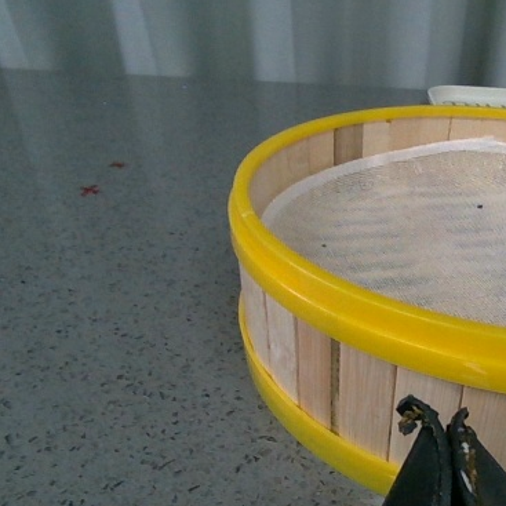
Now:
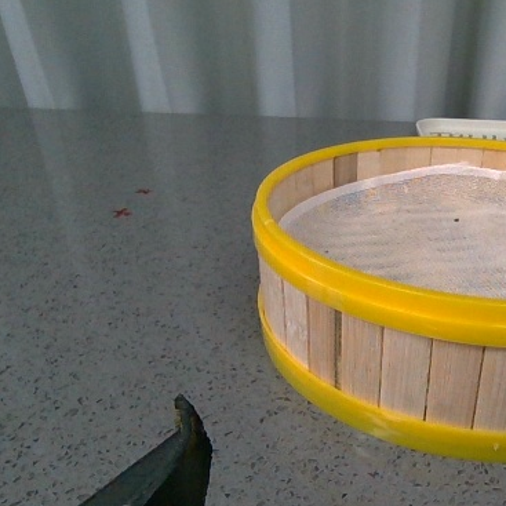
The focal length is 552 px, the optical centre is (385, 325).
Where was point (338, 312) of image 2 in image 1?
[335, 341]
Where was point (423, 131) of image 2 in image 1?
[436, 100]
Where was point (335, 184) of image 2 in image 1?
[336, 161]
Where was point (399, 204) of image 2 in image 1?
[411, 186]
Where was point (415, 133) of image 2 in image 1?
[427, 101]
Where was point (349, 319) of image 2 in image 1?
[350, 352]
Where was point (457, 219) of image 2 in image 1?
[480, 206]
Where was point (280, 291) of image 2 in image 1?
[262, 305]
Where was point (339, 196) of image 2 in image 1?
[341, 176]
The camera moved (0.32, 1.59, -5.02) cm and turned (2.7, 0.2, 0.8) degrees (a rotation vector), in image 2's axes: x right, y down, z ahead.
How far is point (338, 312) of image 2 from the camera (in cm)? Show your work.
Match in image 1: (335, 341)
Lens distortion: small
Without the rotation = (335, 341) rotated by (-2.7, -0.2, -0.8) degrees = (333, 368)
Parallax in y = 368 - 312 = 56 px
Pixels from centre = 368 - 325 = 43 px
Depth = (focal length × move down - pixels from centre × move ahead) / parallax = (552 × 1.59 - 43 × (-5.02)) / 56 = (877.68 - (-215.86)) / 56 = 1093.54 / 56 = 19.5 cm
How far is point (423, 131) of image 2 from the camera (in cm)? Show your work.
Match in image 1: (436, 100)
Lens distortion: small
Without the rotation = (436, 100) rotated by (-2.7, -0.2, -0.8) degrees = (430, 129)
Parallax in x = 430 - 423 = 7 px, too small to triangulate
Depth by eye ≈ 63.9 cm
